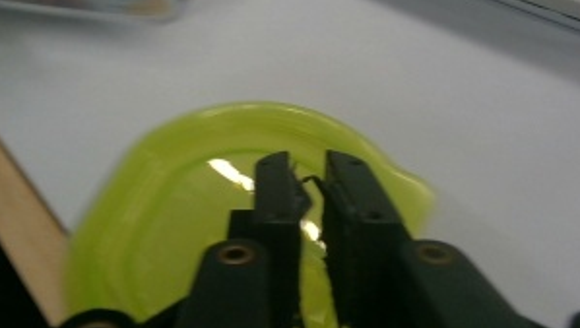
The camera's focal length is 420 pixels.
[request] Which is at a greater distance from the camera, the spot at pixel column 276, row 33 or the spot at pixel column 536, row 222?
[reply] The spot at pixel column 276, row 33 sits farther back.
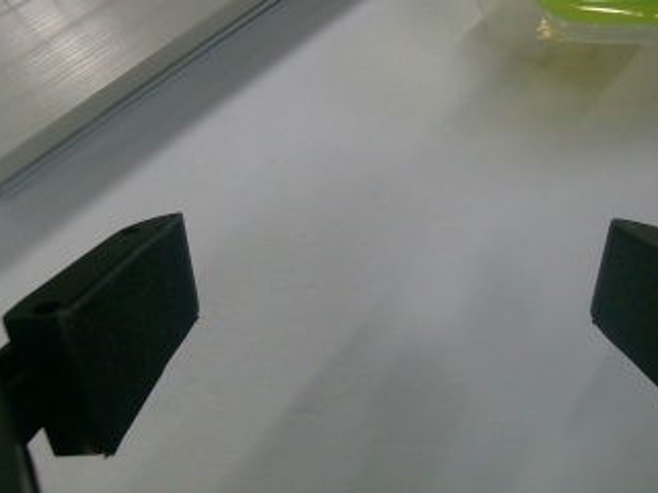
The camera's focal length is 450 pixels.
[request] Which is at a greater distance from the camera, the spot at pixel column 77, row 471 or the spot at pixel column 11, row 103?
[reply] The spot at pixel column 11, row 103 sits farther back.
